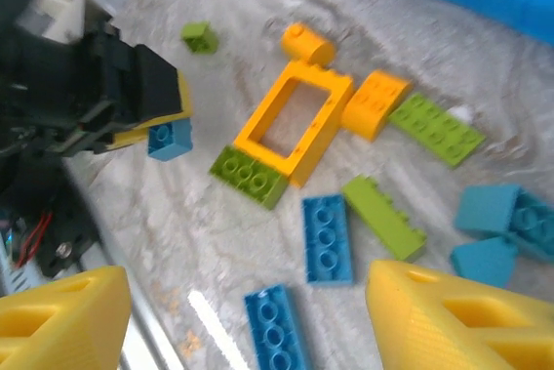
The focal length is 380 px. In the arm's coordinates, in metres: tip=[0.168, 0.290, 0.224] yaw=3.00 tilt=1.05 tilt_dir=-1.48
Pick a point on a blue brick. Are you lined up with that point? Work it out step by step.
Blue brick: at (171, 138)
Where the gripper would land, going straight down: (364, 339)
Error right in the image ≈ -0.114 m
Error up in the image ≈ 0.142 m
Image right, in the arm's axes = (cos(yaw), sin(yaw)) = (cos(3.00), sin(3.00)) = (-0.990, 0.141)
Image up, in the arm's axes = (-sin(yaw), cos(yaw)) = (-0.141, -0.990)
Move = error right × image right + error up × image up = -0.114 × (-0.990, 0.141) + 0.142 × (-0.141, -0.990) = (0.093, -0.157) m
New position = tip + move = (0.168, 0.290) + (0.093, -0.157) = (0.261, 0.133) m
Length of the move = √(0.093² + (-0.157)²) = 0.182 m
Lined up (within 0.02 m)? 0.182 ≥ 0.02, so no
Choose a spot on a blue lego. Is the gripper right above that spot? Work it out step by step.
Blue lego: at (279, 343)
Where the gripper would land, going straight down: (364, 339)
Error right in the image ≈ -0.053 m
Error up in the image ≈ -0.002 m
Image right, in the arm's axes = (cos(yaw), sin(yaw)) = (cos(3.00), sin(3.00)) = (-0.990, 0.141)
Image up, in the arm's axes = (-sin(yaw), cos(yaw)) = (-0.141, -0.990)
Move = error right × image right + error up × image up = -0.053 × (-0.990, 0.141) + (-0.002) × (-0.141, -0.990) = (0.053, -0.005) m
New position = tip + move = (0.168, 0.290) + (0.053, -0.005) = (0.221, 0.285) m
Length of the move = √(0.053² + (-0.005)²) = 0.053 m
Lined up (within 0.02 m)? 0.053 ≥ 0.02, so no
